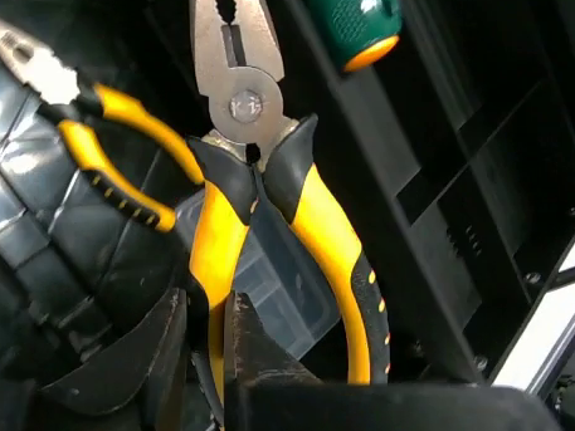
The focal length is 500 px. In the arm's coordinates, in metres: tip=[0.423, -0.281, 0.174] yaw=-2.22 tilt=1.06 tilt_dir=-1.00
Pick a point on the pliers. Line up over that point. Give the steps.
Pliers: pixel (72, 97)
Where the gripper would land: (79, 293)
Error right in the image ≈ -0.010 m
Error up in the image ≈ 0.106 m
Image right, in the arm's axes = (cos(yaw), sin(yaw)) = (cos(-2.22), sin(-2.22)) = (-0.605, -0.797)
Image up, in the arm's axes = (-sin(yaw), cos(yaw)) = (0.797, -0.605)
Move = error right × image right + error up × image up = -0.010 × (-0.605, -0.797) + 0.106 × (0.797, -0.605) = (0.091, -0.056) m
Goal = tip + move = (0.423, -0.281) + (0.091, -0.056) = (0.514, -0.337) m
Distance to move = √(0.091² + (-0.056)²) = 0.107 m
Already lined up (within 0.02 m)? 0.107 ≥ 0.02, so no
